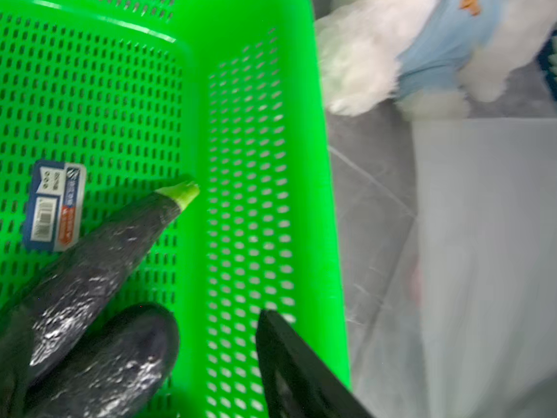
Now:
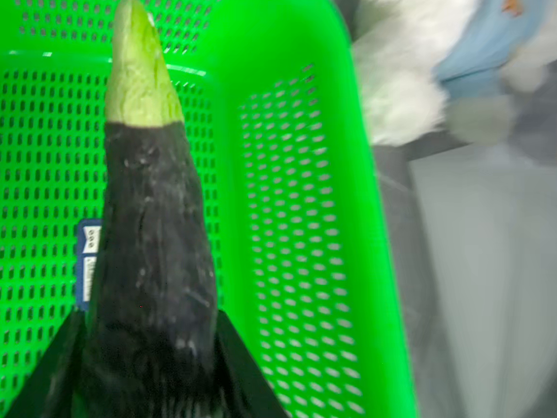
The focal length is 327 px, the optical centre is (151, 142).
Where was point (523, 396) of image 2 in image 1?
[465, 388]
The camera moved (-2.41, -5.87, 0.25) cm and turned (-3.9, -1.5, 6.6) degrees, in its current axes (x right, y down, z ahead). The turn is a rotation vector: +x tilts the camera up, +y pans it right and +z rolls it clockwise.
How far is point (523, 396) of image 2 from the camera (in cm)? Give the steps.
Match in image 1: (465, 388)
Lens distortion: small, but non-square pixels can throw off triangulation
Estimated depth: about 27.7 cm
